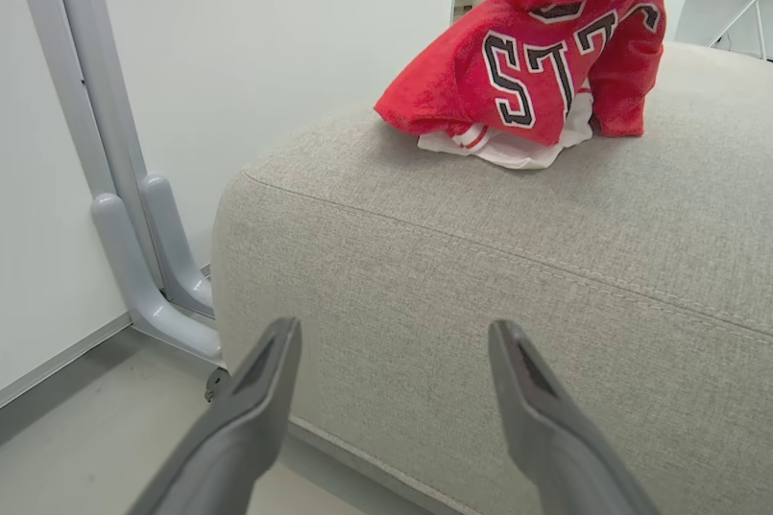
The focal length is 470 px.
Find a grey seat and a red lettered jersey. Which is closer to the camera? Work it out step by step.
Grey seat: at (629, 268), depth ≈ 26.4 cm
Red lettered jersey: at (524, 66), depth ≈ 30.6 cm
Comparison: 26.4 < 30.6
Closer: grey seat
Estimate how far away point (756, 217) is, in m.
0.28
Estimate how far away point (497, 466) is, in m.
0.33
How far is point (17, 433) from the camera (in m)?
0.55
